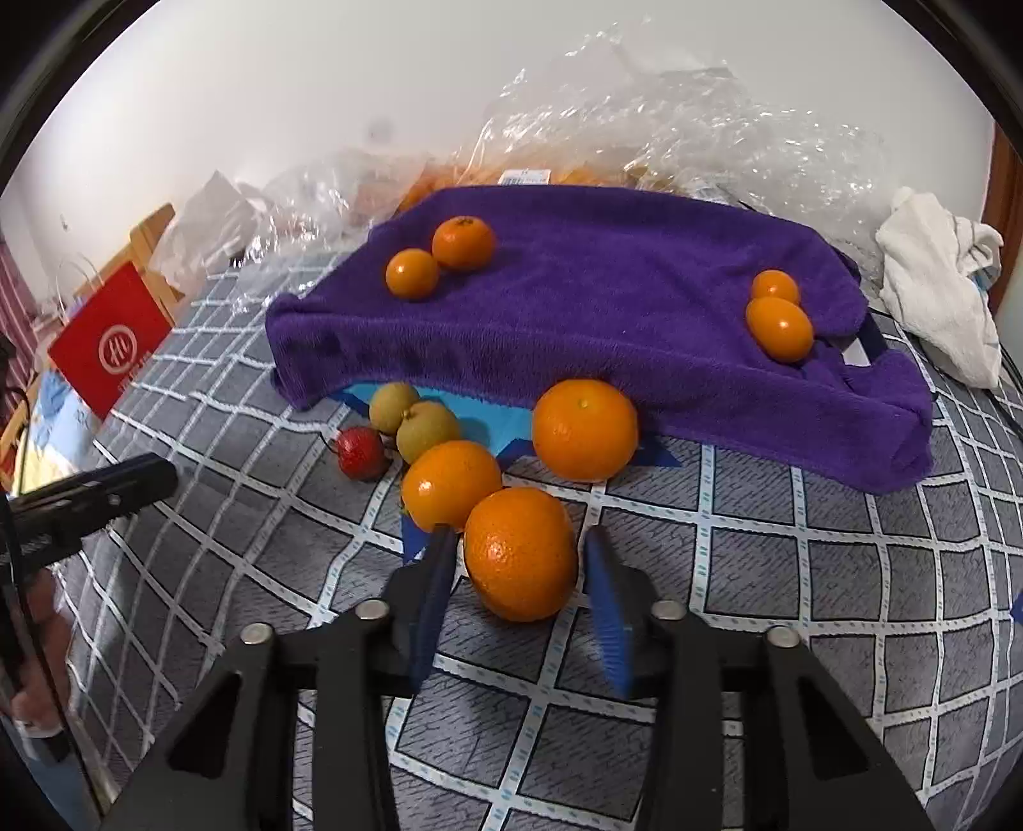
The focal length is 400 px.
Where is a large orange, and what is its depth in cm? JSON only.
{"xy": [520, 537], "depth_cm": 10.2}
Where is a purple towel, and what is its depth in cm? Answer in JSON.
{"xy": [626, 289], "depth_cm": 22.0}
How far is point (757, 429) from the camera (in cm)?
13.7
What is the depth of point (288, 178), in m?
0.310
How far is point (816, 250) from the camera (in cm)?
20.4
